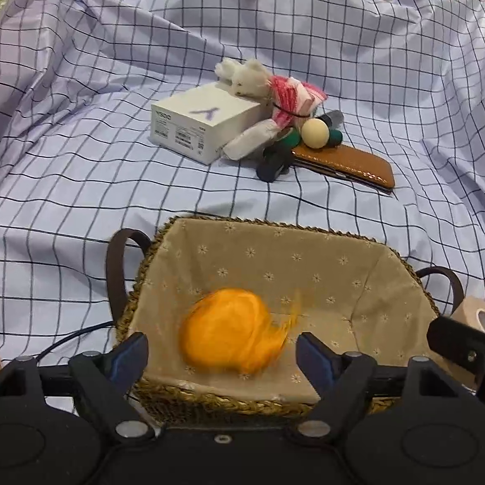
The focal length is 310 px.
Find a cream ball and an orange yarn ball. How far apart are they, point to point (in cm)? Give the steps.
Cream ball: pixel (315, 133), depth ≈ 34.5 cm
Orange yarn ball: pixel (228, 330), depth ≈ 23.5 cm
Difference in the image plane ≈ 24.0 cm
Depth difference = 34.5 − 23.5 = 11.0 cm
Distance = √(difference in the image plane² + depth difference²) = √(24.0² + 11.0²) = 26.4 cm
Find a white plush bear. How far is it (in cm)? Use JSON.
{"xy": [246, 81], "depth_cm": 35.5}
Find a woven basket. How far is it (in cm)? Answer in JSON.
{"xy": [379, 282], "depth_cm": 28.7}
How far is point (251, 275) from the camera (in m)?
0.305
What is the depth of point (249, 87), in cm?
36.1
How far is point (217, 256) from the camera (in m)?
0.298
